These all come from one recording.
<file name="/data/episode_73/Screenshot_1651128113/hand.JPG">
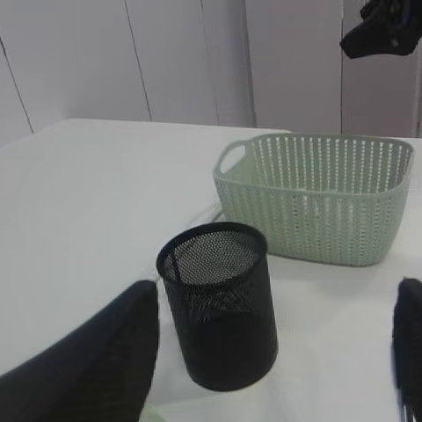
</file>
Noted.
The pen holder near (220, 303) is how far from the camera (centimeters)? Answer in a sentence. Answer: The pen holder near (220, 303) is at a depth of 30.1 centimetres.
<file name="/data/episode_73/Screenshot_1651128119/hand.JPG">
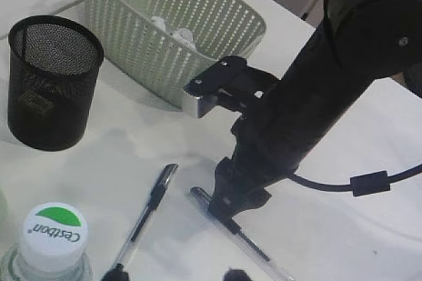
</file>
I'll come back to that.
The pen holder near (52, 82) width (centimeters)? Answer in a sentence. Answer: Width-wise, the pen holder near (52, 82) comes in at 7.8 centimetres.
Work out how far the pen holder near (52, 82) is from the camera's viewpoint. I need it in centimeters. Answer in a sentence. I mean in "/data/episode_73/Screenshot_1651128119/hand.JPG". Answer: The pen holder near (52, 82) appears at a camera distance of 39.4 centimetres.
